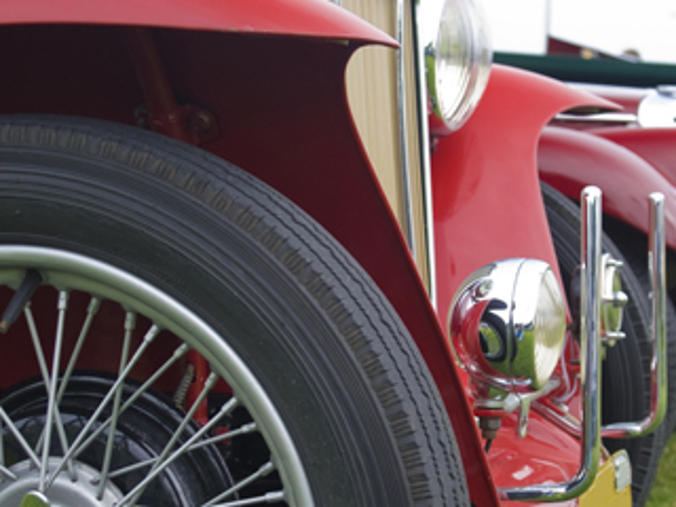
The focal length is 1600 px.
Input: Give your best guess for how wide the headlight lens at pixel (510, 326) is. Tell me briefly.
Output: The estimated width of the headlight lens at pixel (510, 326) is 0.14m.
